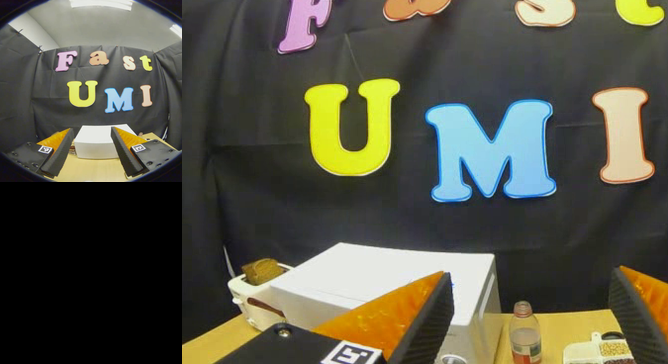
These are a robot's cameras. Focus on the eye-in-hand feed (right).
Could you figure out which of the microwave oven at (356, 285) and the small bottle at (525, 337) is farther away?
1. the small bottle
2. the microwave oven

2.

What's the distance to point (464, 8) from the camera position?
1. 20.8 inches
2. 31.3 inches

2.

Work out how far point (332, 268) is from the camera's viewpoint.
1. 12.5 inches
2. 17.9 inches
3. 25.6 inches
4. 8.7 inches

3.

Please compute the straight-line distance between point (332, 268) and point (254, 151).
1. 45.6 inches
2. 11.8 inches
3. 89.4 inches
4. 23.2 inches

4.

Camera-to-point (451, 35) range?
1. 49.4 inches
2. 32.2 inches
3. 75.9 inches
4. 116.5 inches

2.

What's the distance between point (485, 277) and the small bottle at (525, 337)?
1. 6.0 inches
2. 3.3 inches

1.

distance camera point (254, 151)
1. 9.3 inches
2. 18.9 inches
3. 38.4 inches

3.

